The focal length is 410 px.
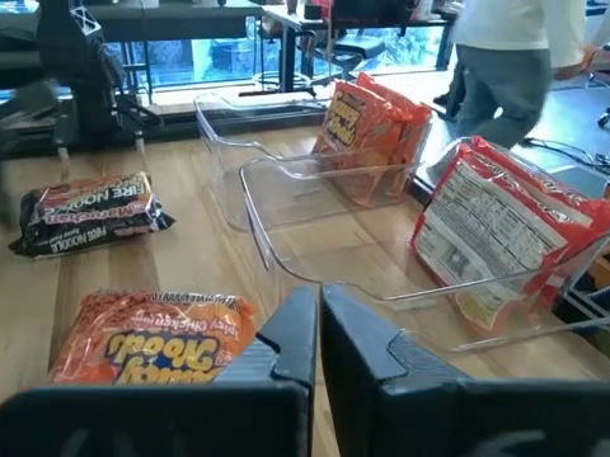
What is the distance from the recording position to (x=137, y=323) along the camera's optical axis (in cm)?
28.2

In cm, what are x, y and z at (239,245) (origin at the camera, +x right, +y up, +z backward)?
(-6.9, -1.8, -42.7)

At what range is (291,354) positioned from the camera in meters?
0.067

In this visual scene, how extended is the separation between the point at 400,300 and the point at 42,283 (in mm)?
323

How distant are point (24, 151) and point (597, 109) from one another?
4428 millimetres

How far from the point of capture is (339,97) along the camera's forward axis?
1.761 feet

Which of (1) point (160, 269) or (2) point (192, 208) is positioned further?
(2) point (192, 208)

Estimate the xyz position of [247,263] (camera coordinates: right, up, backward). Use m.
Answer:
(-0.057, -0.034, -0.403)

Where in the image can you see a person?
(508, 57)

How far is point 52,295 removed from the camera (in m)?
0.347

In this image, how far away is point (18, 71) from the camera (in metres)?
0.787

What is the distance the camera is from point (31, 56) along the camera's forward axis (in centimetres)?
80.9

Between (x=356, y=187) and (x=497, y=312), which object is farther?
(x=356, y=187)

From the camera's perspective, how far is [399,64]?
3.994m

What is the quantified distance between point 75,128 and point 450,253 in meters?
0.537

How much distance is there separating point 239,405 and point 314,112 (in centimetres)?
72.4

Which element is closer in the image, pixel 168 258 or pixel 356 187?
pixel 168 258

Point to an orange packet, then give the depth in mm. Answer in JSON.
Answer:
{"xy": [153, 335], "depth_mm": 275}

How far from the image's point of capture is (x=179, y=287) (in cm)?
36.8
